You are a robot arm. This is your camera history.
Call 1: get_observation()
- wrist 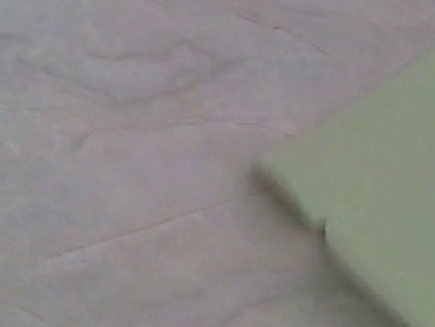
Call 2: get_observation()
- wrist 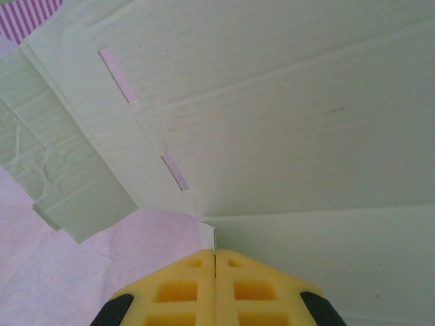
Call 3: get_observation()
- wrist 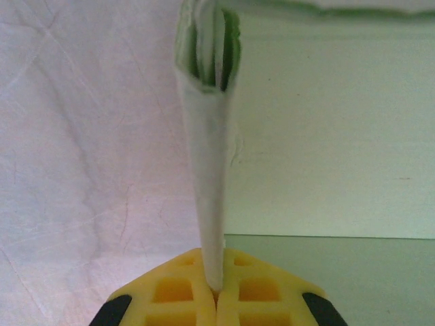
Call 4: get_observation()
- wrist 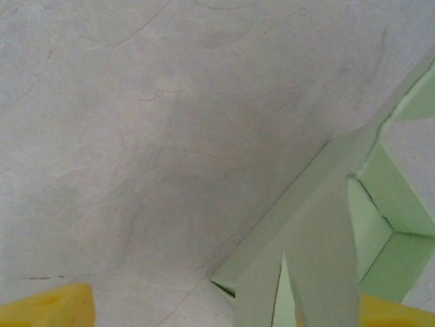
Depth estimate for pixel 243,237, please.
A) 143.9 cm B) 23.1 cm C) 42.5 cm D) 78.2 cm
B
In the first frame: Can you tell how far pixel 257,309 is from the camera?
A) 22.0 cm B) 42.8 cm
A
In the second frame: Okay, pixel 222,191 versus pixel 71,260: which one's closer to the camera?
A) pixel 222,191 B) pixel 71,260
A
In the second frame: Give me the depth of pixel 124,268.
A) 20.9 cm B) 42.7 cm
A
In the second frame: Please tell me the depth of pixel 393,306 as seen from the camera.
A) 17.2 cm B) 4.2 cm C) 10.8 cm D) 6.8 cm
C
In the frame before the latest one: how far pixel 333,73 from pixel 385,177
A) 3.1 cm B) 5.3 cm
B
